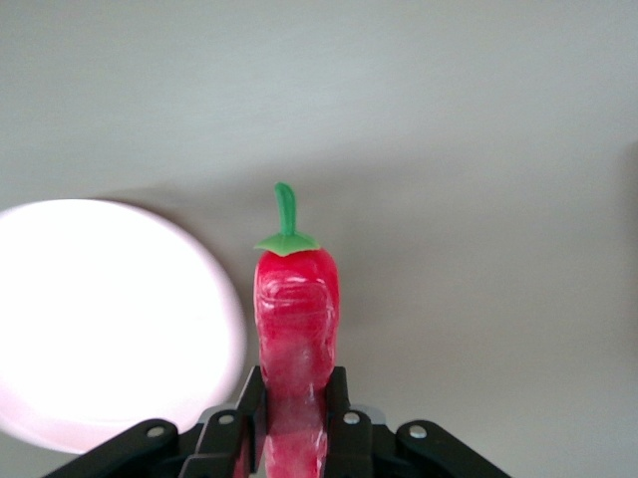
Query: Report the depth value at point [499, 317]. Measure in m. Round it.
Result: Approximately 0.32 metres.
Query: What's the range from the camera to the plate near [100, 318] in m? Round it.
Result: Maybe 0.29 metres.
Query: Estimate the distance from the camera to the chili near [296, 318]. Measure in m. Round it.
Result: 0.13 metres from the camera.
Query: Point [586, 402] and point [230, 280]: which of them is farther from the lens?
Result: Point [586, 402] is the more distant one.
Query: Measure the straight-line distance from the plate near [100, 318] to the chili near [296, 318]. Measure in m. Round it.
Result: Estimated: 0.22 metres.
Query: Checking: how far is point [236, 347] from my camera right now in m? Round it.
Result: Approximately 0.28 metres.
